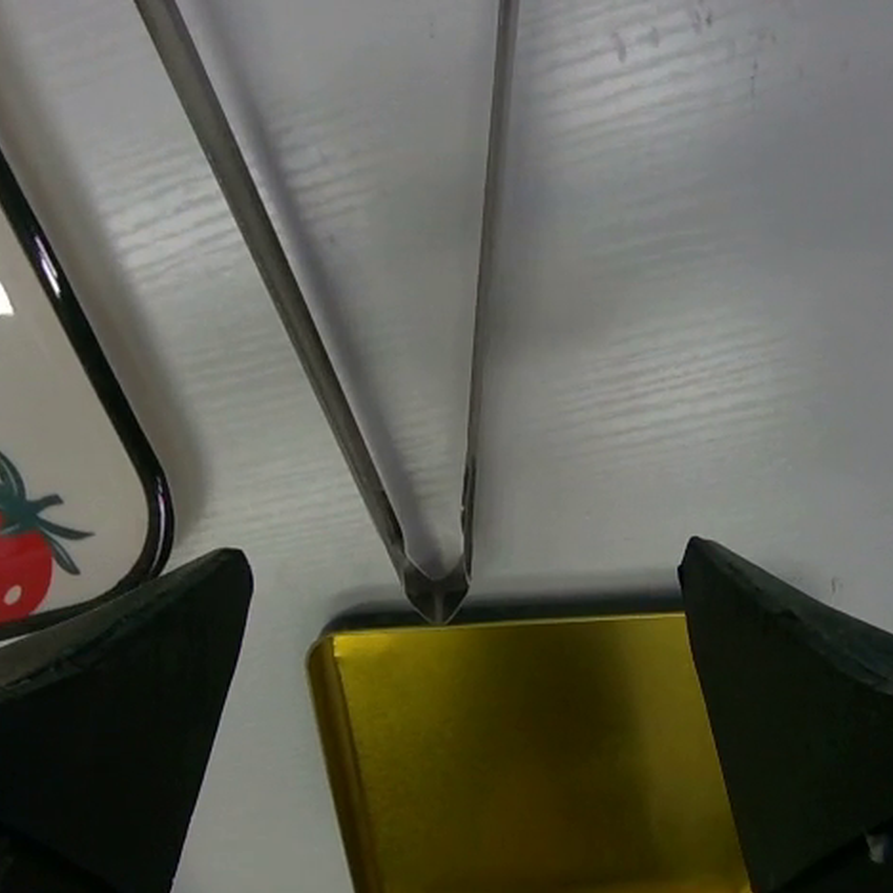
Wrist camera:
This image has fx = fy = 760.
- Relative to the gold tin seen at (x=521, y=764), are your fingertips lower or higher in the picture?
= higher
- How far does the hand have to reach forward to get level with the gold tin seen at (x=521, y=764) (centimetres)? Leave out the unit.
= 1.7
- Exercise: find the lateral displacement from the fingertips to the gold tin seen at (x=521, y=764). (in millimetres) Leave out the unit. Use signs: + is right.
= 18
